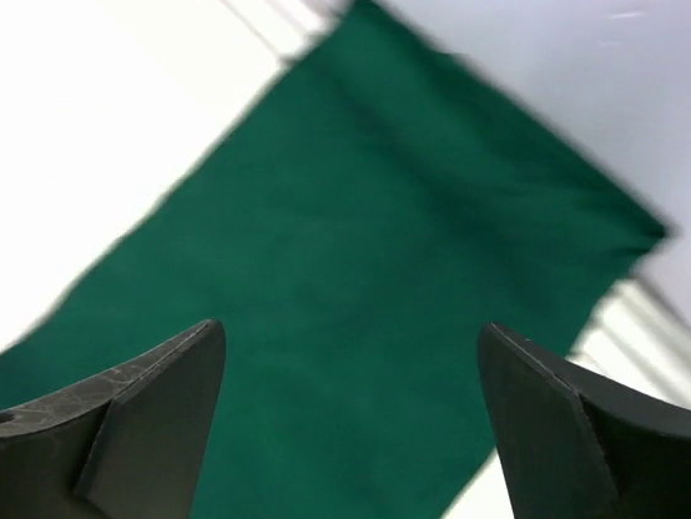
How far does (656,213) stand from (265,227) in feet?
0.94

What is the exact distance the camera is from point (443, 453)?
33.8 cm

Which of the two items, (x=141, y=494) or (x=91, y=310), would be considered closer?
(x=141, y=494)

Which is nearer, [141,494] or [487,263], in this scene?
[141,494]

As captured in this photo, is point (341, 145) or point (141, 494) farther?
point (341, 145)

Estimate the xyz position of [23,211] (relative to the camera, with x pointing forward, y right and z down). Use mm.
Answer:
(359, -236, -35)

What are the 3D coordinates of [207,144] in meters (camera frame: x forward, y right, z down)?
(0.364, -0.102, -0.085)

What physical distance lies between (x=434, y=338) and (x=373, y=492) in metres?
0.11

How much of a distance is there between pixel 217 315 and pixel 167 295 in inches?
1.52

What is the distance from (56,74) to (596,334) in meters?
0.44

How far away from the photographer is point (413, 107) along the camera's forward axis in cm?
36.7

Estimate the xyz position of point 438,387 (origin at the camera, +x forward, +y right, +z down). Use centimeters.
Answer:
(34.2, 6.5, 8.9)

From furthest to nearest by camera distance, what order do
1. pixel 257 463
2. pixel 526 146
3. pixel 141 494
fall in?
1. pixel 526 146
2. pixel 257 463
3. pixel 141 494

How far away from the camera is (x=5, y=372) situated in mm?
344

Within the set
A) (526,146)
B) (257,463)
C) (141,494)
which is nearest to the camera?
(141,494)

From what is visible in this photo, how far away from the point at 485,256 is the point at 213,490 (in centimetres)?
25.2

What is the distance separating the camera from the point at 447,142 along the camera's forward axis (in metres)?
0.36

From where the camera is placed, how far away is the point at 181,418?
4.46 inches

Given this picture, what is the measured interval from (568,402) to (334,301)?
26.9cm

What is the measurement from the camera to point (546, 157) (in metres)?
0.36

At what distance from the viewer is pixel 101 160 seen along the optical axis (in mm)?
363

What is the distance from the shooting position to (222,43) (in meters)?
0.37

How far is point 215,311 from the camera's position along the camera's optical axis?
0.35 metres
